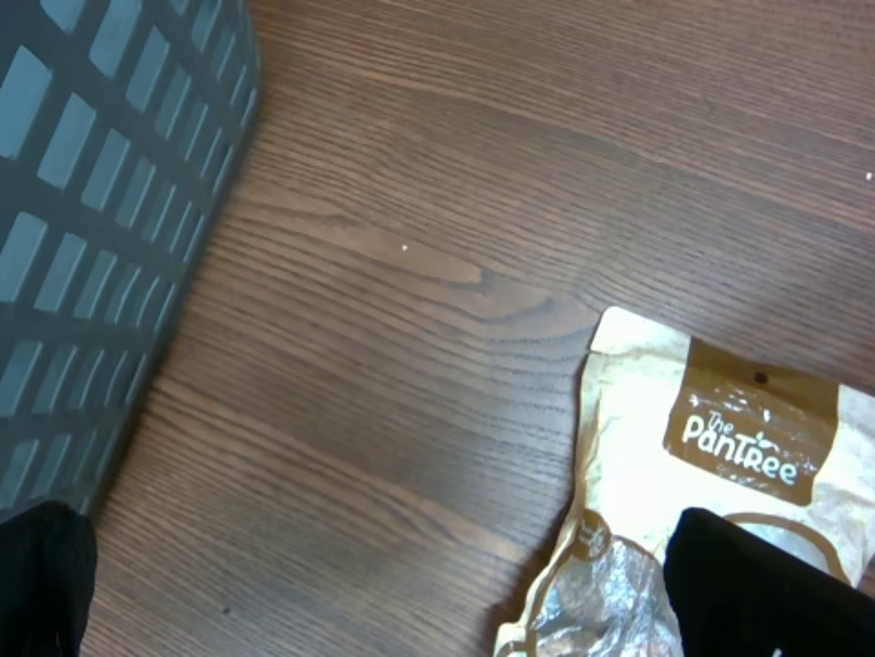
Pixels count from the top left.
Question: If this photo were printed on thin paper, held up to a light and viewed from the back, on which side would the beige snack pouch @ (x=717, y=431) be: right or left?
Answer: left

Question: If a hand at the photo's centre reaches for the grey lattice basket @ (x=15, y=130), does it go left or right?
Answer: left

